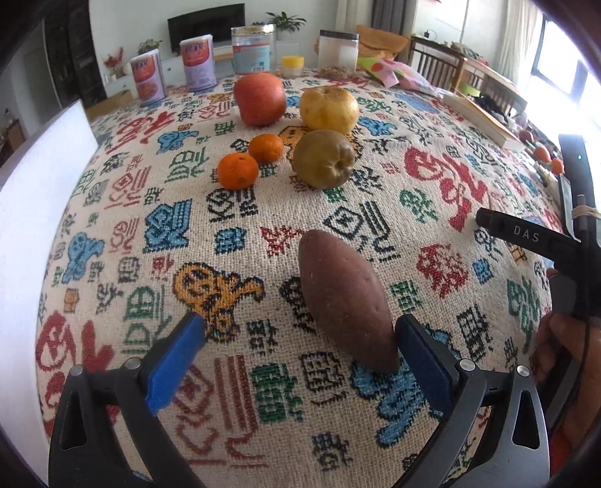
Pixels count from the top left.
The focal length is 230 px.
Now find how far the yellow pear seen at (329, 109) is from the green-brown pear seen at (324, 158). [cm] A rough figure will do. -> 9 centimeters
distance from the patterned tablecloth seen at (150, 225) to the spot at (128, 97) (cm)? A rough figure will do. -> 288 centimeters
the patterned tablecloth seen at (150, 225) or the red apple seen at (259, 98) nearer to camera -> The patterned tablecloth
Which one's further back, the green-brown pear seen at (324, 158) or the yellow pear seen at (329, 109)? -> The yellow pear
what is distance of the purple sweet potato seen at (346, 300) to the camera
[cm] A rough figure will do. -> 10 centimeters
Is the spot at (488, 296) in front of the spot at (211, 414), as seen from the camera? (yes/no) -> No
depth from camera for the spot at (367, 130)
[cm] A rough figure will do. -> 26 centimeters
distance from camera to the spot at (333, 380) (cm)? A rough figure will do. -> 11 centimeters
